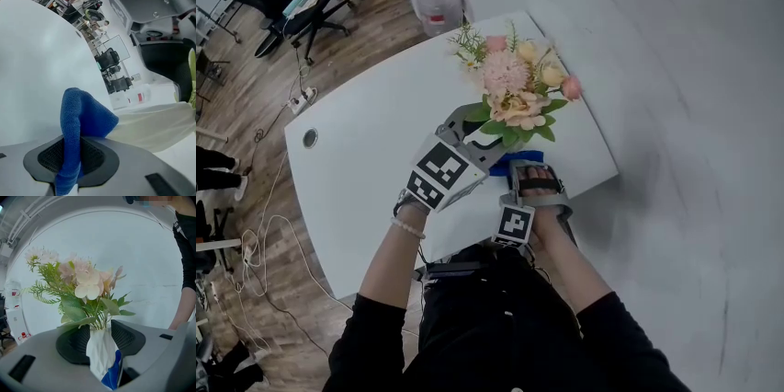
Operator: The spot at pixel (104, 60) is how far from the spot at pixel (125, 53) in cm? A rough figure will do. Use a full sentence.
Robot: Taking depth into account, the spot at pixel (125, 53) and the spot at pixel (104, 60) are 200 centimetres apart.
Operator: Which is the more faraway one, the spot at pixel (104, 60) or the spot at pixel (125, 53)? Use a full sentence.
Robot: As for the spot at pixel (104, 60) and the spot at pixel (125, 53), the farther away is the spot at pixel (125, 53).
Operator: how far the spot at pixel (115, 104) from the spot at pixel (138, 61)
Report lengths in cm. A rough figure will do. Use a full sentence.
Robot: Measured in 3D, the distance from the spot at pixel (115, 104) to the spot at pixel (138, 61) is 362 centimetres.
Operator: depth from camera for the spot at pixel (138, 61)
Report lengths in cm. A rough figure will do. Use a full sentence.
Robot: The spot at pixel (138, 61) has a depth from the camera of 363 centimetres.
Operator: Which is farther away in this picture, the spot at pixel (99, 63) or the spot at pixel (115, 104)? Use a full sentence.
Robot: In terms of distance to the camera, between the spot at pixel (99, 63) and the spot at pixel (115, 104) the larger belongs to the spot at pixel (99, 63).
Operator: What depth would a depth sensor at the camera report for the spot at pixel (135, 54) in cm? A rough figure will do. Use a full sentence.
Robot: Relative to the camera, the spot at pixel (135, 54) sits at a depth of 357 centimetres.
